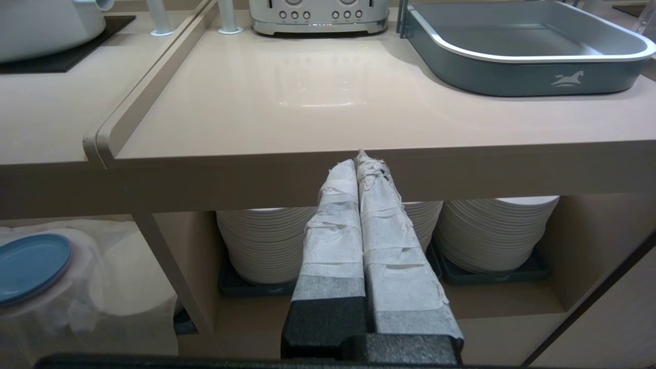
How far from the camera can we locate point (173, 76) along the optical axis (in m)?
0.559

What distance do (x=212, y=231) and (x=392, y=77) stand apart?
1.616 ft

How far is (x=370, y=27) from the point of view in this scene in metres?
0.697

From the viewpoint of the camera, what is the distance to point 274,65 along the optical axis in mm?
596

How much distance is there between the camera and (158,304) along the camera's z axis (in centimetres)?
67.9

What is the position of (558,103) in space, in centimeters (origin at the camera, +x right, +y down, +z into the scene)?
(33.7, -12.1, 48.3)

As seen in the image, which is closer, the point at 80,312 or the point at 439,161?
the point at 439,161

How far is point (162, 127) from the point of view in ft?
1.431

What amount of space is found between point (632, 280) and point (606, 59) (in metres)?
0.485

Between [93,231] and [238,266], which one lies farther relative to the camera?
[93,231]

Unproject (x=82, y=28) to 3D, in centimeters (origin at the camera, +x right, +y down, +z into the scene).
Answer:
(-48.2, -30.5, 63.8)

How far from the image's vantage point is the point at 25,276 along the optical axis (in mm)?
726

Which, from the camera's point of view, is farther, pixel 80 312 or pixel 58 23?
pixel 80 312

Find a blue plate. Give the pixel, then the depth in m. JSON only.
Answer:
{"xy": [31, 266], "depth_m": 0.745}

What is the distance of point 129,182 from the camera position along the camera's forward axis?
41.1cm

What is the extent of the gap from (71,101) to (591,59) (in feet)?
2.492

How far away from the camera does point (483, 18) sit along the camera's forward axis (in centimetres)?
71.6

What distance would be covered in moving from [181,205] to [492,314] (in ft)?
2.270
